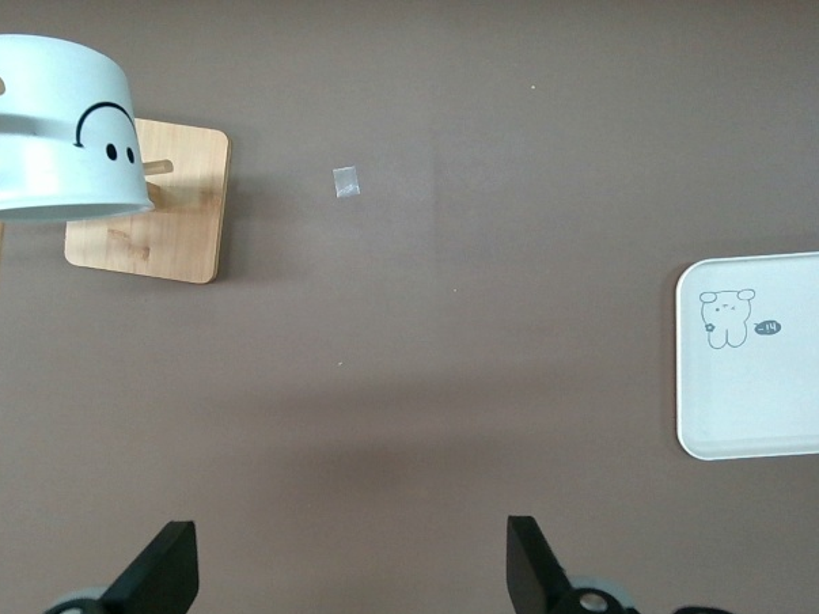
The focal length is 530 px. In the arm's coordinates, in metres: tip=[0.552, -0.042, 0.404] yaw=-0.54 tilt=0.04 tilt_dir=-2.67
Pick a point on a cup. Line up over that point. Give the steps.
Cup: pixel (50, 148)
Going straight down, the gripper lands at: (388, 341)
Gap right in the image ≈ -0.171 m
Gap up in the image ≈ 0.147 m
Image right, in the arm's axes = (cos(yaw), sin(yaw)) = (cos(-0.54), sin(-0.54)) = (0.858, -0.514)
Image up, in the arm's axes = (-sin(yaw), cos(yaw)) = (0.514, 0.858)
Move = gap right * image right + gap up * image up = -0.171 * (0.858, -0.514) + 0.147 * (0.514, 0.858) = (-0.071, 0.214) m
Goal = tip + move = (0.552, -0.042) + (-0.071, 0.214) = (0.481, 0.172) m
Length of the move = sqrt((-0.071)^2 + 0.214^2) = 0.225 m
Lined up to begin with (within 0.02 m)? 0.225 >= 0.02, so no
